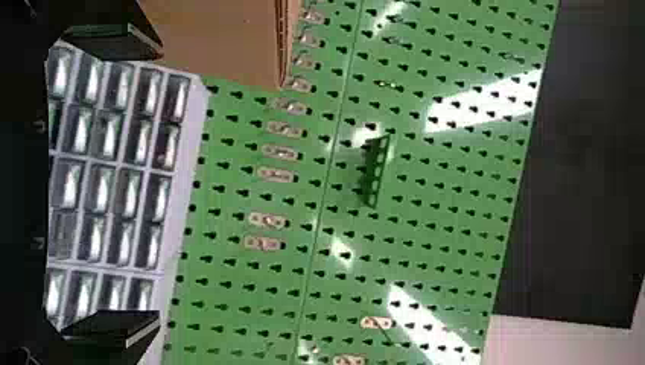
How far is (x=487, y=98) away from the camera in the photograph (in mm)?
799

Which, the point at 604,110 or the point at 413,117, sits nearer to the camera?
the point at 413,117

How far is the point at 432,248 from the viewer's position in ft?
2.575

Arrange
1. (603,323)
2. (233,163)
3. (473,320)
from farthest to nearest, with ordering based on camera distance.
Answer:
(603,323), (473,320), (233,163)

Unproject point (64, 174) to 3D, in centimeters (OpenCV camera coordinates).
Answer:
(-39.1, -1.7, 48.9)

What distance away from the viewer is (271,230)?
70.9 cm

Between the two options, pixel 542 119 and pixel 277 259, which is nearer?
pixel 277 259

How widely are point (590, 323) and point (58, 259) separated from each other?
54.77 inches

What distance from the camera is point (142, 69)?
508 mm

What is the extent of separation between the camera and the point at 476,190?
0.804m

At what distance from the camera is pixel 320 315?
0.739 m

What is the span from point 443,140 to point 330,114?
0.912 feet

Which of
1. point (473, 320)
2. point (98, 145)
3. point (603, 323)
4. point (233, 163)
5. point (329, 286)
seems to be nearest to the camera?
point (98, 145)

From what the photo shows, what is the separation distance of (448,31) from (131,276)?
82.6 centimetres

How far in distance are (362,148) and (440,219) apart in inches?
10.03

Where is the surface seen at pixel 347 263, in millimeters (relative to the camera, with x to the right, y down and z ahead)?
(53, 178, 745)

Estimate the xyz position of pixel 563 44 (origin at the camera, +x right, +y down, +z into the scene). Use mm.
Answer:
(698, -411, 946)

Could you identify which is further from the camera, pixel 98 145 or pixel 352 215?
pixel 352 215

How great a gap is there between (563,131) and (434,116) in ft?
1.561

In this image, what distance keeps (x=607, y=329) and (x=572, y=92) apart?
766mm

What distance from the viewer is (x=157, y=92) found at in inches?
20.07

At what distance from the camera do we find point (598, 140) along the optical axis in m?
0.985

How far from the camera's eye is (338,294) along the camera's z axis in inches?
29.69
